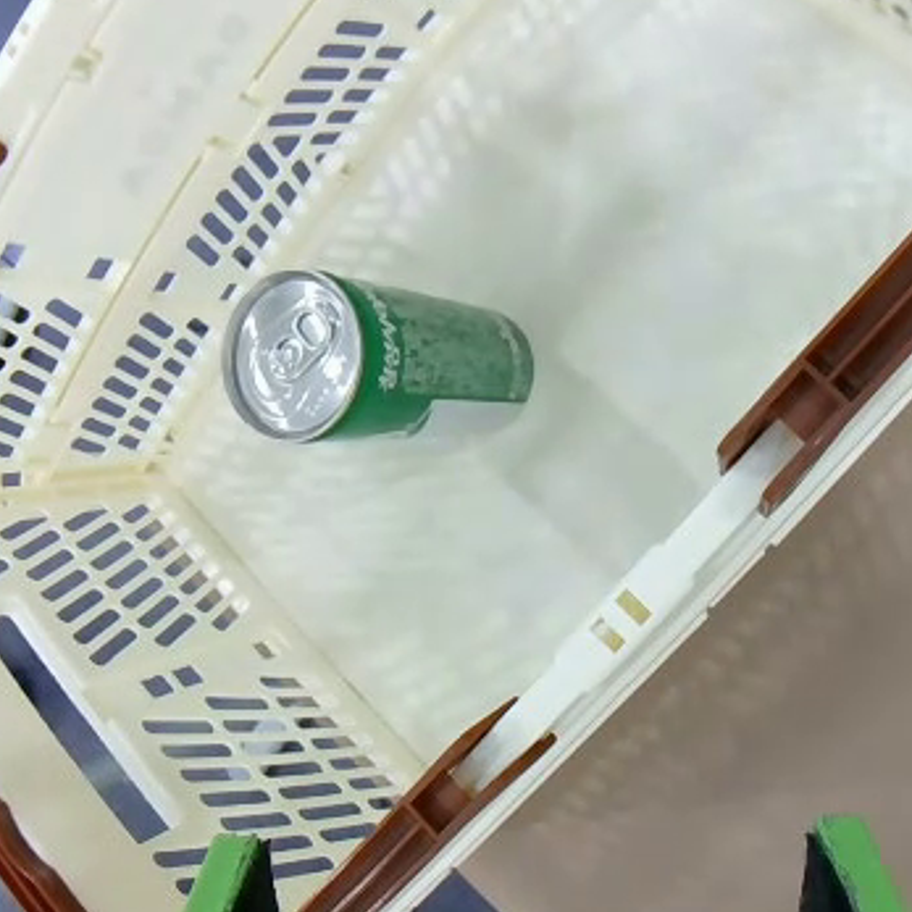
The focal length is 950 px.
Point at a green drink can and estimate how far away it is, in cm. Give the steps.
Location: (329, 358)
Edge pixels: (378, 287), (378, 434)
Span in pixels = 434 − 287 = 147 px
Actual span ≈ 4.5 cm
Depth = focal length × actual span ÷ span in pixels = 950 × 4.5 ÷ 147 = 29.1 cm
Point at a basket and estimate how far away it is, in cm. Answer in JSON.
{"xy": [151, 629], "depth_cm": 36.8}
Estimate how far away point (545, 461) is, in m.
0.38
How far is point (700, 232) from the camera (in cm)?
34.8
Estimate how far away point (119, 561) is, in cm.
38.7
